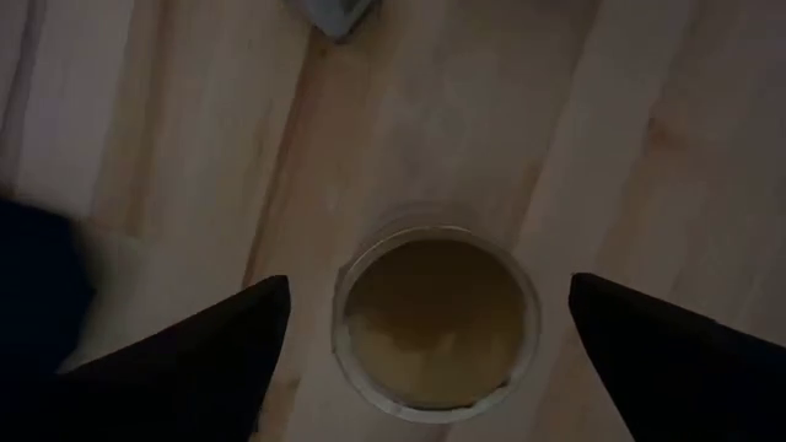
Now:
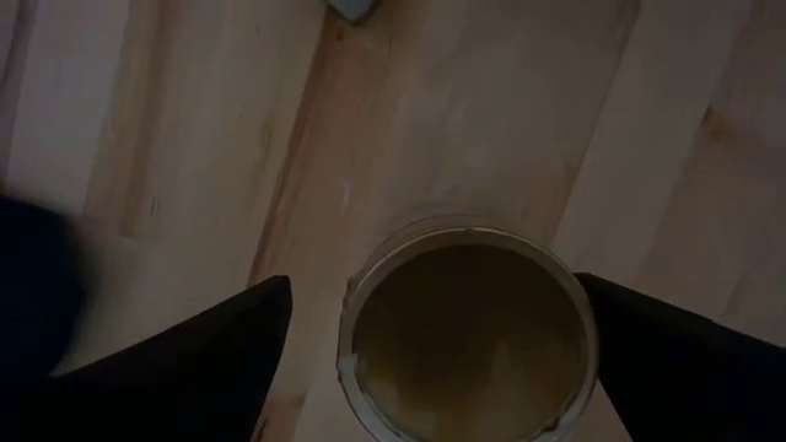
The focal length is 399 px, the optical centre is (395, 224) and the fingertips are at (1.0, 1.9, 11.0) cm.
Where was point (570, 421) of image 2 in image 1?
[517, 380]
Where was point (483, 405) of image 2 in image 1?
[447, 371]
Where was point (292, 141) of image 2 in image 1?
[282, 148]
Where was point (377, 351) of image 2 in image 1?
[365, 325]
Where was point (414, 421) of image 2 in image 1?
[395, 380]
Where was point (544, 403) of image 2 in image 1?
[497, 365]
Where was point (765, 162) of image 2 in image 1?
[701, 164]
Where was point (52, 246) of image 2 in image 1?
[61, 248]
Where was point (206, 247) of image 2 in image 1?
[205, 246]
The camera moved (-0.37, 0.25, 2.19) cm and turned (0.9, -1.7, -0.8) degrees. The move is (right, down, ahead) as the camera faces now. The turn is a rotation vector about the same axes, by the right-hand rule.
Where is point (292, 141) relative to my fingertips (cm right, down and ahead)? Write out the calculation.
Same point in image 1: (282, 148)
Lens distortion: small
Without the rotation = (282, 148) rotated by (-0.9, 1.7, 0.8) degrees = (296, 154)
Shift in y = 154 - 141 = 13 px
Pixels from centre = 154 - 224 = -70 px
Depth = (focal length · move down - pixels from centre · move ahead) / shift = (399 · 0.25 - (-70) · 2.19) / 13 = (99.75 - (-153.3)) / 13 = 253.05 / 13 = 19.5 cm
Right of the camera = (x - centre x) · depth / focal length = (292 - 395) · 19.5 / 399 = -5.0 cm
Down from the camera = (y - centre y) · depth / focal length = (141 - 224) · 19.5 / 399 = -4.1 cm
Offset = (right, down, depth) - fingertips = (-5.0, -4.1, 19.5) - (1.0, 1.9, 11.0) = (-6.0, -6.0, 8.5) cm
Between the fingers? no
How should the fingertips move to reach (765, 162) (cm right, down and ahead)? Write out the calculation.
Same point in image 1: (701, 164)
Lens distortion: small
Without the rotation = (701, 164) rotated by (-0.9, 1.7, 0.8) degrees = (720, 173)
Shift in x = 720 - 765 = -45 px
Pixels from centre = 720 - 395 = 325 px
Depth = (focal length · move right - pixels from centre · move ahead) / shift = (399 · (-0.37) - 325 · 2.19) / (-45) = (-147.63 - 711.75) / (-45) = -859.38 / (-45) = 19.1 cm
Right of the camera ≈ 18.0 cm
Down from the camera ≈ -3.0 cm
Offset = (right, down, depth) - fingertips = (18.0, -3.0, 19.1) - (1.0, 1.9, 11.0) = (17.0, -4.9, 8.1) cm
Between the fingers? no
